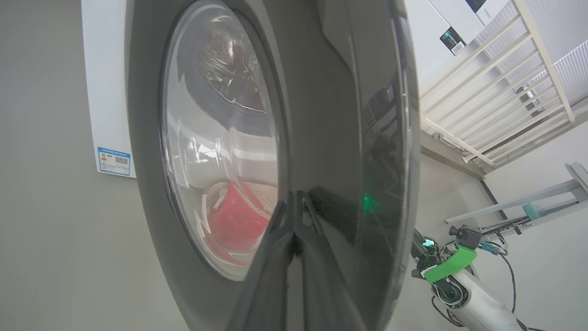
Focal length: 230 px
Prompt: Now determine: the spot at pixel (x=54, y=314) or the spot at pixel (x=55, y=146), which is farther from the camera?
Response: The spot at pixel (x=55, y=146).

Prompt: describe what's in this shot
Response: A close wrist-camera view of a gripper at an open, dark-rimmed round appliance door, with a white rack and a robot arm off to the right.

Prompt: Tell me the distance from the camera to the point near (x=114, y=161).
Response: Around 51.3 cm.

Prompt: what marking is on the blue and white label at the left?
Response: It has a small square code printed on it, next to some fine text.

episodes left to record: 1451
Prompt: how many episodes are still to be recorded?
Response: 1451 episodes

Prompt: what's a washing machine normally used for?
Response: It's used for washing clothes and other laundry.

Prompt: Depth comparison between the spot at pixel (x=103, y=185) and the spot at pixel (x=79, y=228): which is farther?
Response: The spot at pixel (x=103, y=185).

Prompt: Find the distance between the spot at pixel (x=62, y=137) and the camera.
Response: Around 60.5 cm.

